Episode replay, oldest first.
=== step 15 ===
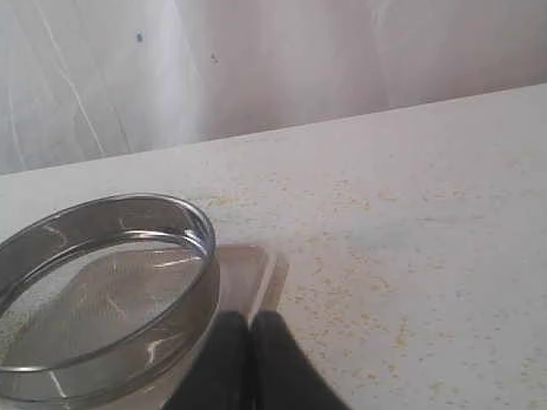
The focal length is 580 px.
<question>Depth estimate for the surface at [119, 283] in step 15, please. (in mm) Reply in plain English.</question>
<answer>Looking through the camera, the surface at [119, 283] in step 15 is about 506 millimetres away.</answer>
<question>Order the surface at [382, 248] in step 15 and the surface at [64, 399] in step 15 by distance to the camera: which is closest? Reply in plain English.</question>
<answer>Looking at the surface at [382, 248] in step 15 and the surface at [64, 399] in step 15, what sits nearer the lens is the surface at [64, 399] in step 15.</answer>
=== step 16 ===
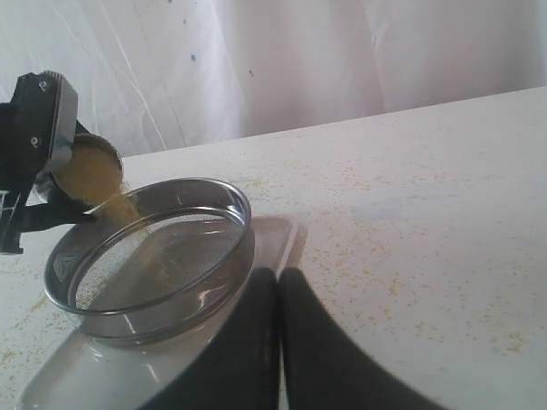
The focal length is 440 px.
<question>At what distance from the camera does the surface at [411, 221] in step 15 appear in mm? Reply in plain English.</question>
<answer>The camera depth at the surface at [411, 221] in step 15 is 499 millimetres.</answer>
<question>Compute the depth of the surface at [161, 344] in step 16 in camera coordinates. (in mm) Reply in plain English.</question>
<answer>The estimated depth of the surface at [161, 344] in step 16 from the camera is 394 millimetres.</answer>
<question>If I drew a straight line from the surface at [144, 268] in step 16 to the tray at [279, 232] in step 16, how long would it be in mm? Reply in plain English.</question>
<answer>The distance from the surface at [144, 268] in step 16 to the tray at [279, 232] in step 16 is 154 millimetres.</answer>
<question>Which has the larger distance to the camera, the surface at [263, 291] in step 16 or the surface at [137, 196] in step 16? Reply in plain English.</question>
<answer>Between the surface at [263, 291] in step 16 and the surface at [137, 196] in step 16, the one lying at greater depth is the surface at [137, 196] in step 16.</answer>
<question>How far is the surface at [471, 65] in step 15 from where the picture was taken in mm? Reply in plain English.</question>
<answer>The distance from the camera to the surface at [471, 65] in step 15 is 768 millimetres.</answer>
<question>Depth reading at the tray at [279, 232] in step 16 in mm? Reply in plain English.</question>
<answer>Relative to the camera, the tray at [279, 232] in step 16 sits at a depth of 495 millimetres.</answer>
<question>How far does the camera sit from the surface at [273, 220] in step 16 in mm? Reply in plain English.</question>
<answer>From the lens, the surface at [273, 220] in step 16 is about 521 millimetres away.</answer>
